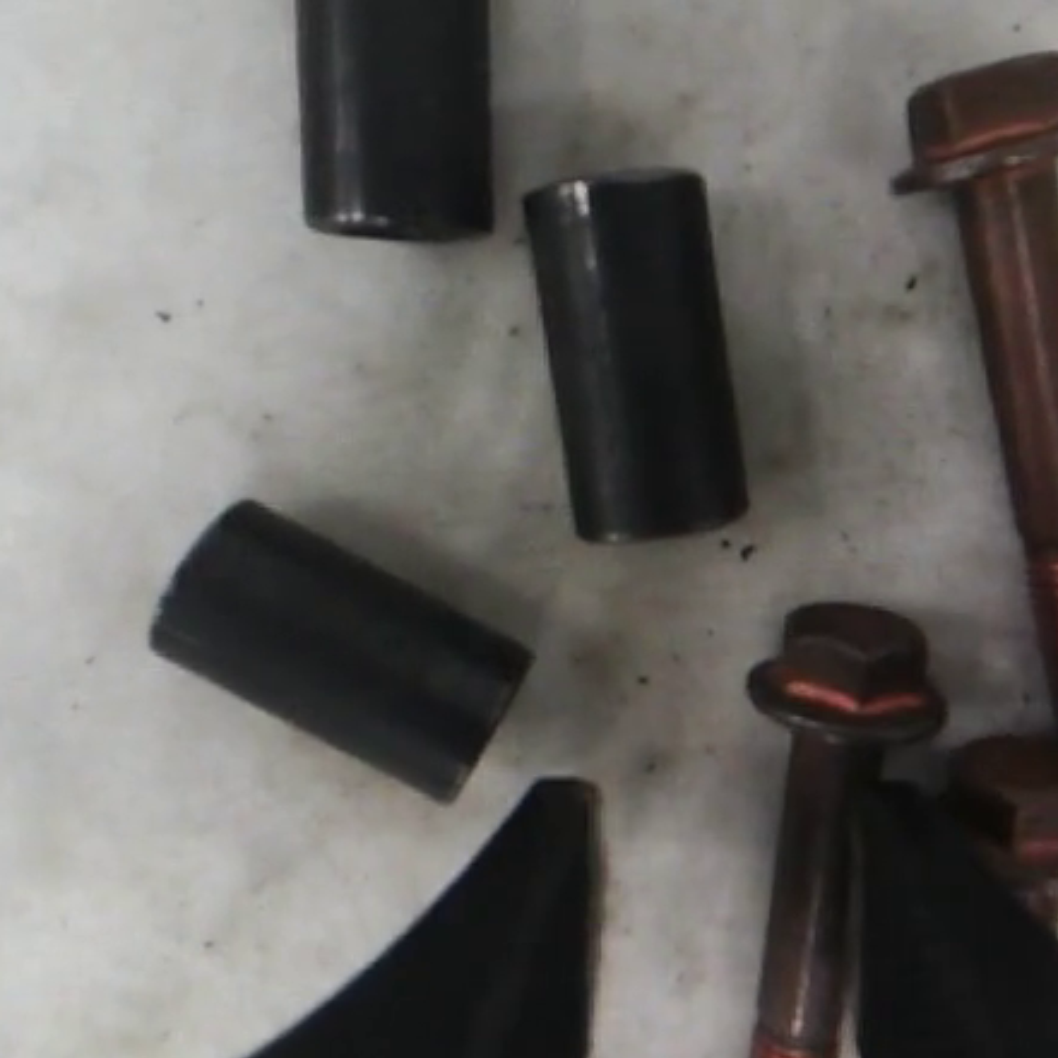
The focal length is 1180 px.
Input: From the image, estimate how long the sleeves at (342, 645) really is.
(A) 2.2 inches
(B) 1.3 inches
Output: B
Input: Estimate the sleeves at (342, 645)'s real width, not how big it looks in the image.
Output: 0.7 inches
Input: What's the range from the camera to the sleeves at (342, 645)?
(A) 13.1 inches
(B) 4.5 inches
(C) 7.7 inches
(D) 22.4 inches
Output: B
